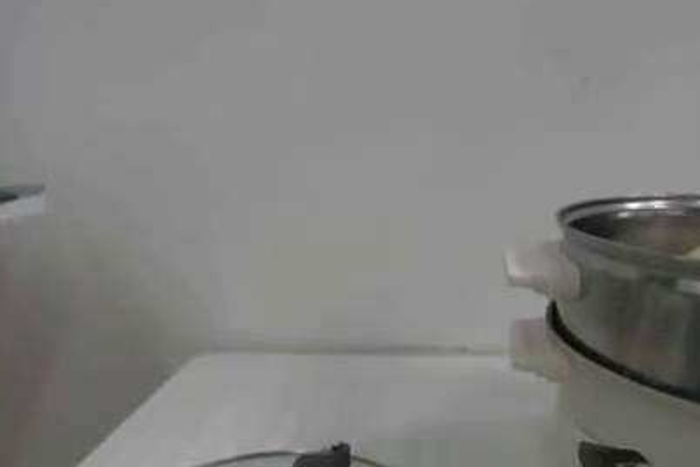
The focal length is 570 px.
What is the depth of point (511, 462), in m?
0.504
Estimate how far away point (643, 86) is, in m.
0.619
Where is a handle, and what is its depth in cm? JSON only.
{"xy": [542, 270], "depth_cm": 36.4}
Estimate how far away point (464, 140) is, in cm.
64.5
